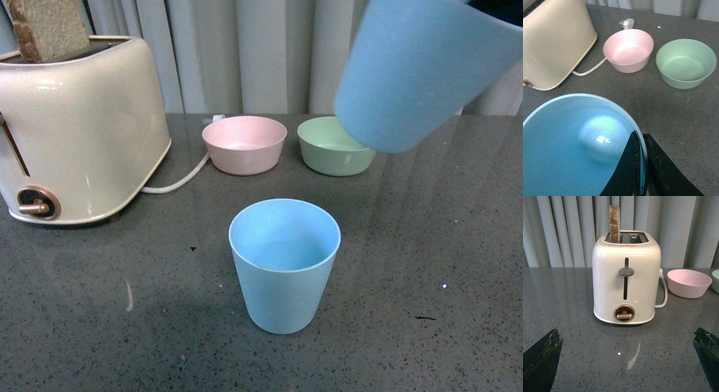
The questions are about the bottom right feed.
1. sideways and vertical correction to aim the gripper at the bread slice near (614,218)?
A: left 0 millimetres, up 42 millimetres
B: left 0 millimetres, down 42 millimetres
A
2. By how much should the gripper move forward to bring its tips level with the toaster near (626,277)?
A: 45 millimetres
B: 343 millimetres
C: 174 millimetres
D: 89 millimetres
C
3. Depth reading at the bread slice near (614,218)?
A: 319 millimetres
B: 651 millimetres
A
